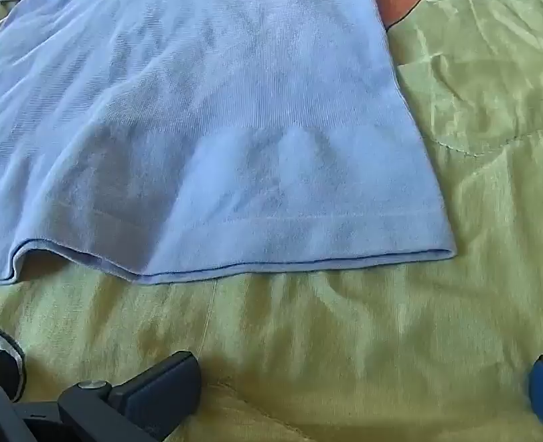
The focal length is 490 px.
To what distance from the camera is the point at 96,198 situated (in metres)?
0.184

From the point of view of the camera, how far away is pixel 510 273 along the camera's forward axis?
0.154 meters

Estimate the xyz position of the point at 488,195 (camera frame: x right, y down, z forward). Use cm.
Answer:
(8.1, -1.0, 17.6)

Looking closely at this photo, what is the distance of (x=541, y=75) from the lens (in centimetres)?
22.2

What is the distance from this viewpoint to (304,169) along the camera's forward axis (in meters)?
0.193

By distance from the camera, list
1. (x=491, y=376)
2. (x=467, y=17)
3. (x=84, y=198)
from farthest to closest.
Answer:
(x=467, y=17) → (x=84, y=198) → (x=491, y=376)

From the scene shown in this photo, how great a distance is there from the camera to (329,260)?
167mm

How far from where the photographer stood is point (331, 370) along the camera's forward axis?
0.145 meters

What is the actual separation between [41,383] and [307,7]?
0.798 ft

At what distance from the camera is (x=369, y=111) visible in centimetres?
21.2

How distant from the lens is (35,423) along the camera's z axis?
0.080 metres

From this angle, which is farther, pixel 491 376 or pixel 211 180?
pixel 211 180

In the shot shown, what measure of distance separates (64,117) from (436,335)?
0.207 m

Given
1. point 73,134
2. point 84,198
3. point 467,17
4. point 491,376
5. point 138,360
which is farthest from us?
point 467,17

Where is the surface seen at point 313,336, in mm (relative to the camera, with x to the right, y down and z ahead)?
(12, 36, 153)

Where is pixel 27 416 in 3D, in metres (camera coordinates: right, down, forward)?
(-0.047, 0.035, 0.081)

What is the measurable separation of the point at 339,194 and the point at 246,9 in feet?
0.547

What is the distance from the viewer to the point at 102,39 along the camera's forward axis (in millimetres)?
294

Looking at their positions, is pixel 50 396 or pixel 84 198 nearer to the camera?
pixel 50 396

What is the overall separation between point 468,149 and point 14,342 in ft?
0.644

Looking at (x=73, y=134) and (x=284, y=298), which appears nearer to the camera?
(x=284, y=298)

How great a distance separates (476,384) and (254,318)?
2.86 inches

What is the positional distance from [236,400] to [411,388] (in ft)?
0.172
